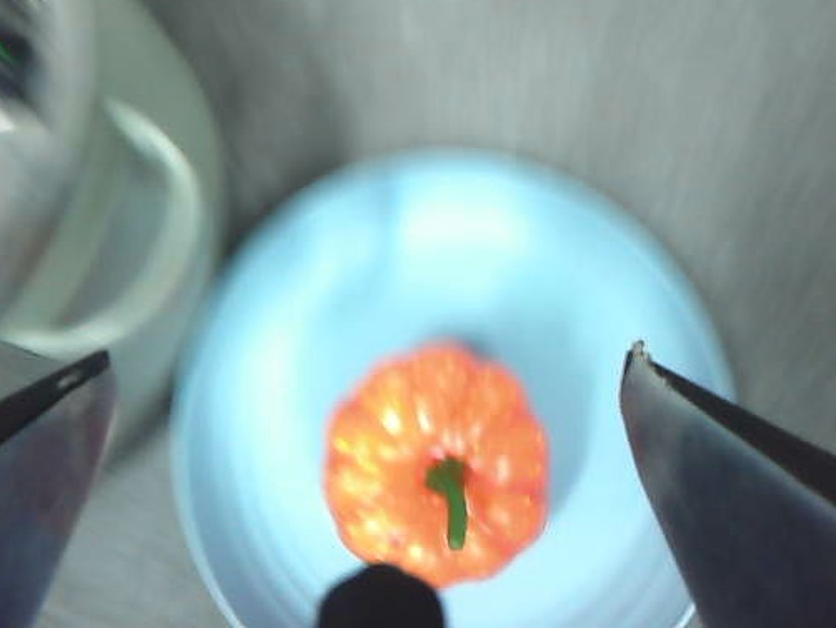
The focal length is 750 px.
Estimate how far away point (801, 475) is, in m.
0.09
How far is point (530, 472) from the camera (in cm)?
23.3
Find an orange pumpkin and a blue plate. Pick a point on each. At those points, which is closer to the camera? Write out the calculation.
Orange pumpkin: at (440, 448), depth ≈ 23.5 cm
Blue plate: at (480, 249), depth ≈ 30.9 cm
Compare the depths: 23.5 < 30.9
Closer: orange pumpkin
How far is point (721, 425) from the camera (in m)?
0.10
